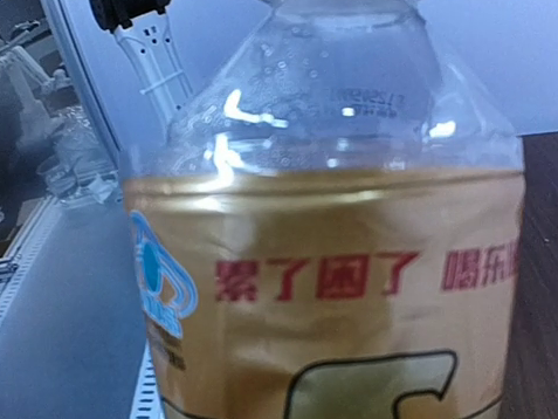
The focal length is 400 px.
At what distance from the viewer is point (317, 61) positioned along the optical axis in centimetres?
6.1

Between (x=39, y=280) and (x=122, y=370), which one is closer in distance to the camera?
(x=122, y=370)

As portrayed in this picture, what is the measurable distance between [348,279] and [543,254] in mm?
507

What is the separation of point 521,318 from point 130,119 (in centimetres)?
72.4

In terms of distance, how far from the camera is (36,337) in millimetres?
522

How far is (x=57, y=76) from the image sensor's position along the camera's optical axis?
110.1 cm

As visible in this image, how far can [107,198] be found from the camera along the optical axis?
0.77m

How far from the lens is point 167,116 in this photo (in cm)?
46.9

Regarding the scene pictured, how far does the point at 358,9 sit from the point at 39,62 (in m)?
1.36

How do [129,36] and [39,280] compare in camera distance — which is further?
[39,280]

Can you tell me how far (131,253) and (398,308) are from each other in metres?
0.64

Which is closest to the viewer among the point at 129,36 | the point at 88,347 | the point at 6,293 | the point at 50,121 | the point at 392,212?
the point at 392,212

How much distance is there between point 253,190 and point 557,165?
0.70 meters

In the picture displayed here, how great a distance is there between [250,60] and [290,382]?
52 mm

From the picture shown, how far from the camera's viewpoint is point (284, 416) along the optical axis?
0.05 m

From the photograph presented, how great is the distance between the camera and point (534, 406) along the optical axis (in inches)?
11.56

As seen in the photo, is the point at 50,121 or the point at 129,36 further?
the point at 50,121

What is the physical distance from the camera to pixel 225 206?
51 millimetres

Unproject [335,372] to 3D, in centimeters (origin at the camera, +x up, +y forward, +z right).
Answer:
(-2.2, 5.0, 0.7)

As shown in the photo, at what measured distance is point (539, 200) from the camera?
1.665 feet

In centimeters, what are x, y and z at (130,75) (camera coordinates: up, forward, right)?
(24.6, 67.3, -27.7)

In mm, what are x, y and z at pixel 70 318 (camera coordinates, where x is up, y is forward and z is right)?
(-163, 539, -323)

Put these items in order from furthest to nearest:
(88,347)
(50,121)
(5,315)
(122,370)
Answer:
(50,121) > (5,315) > (88,347) > (122,370)
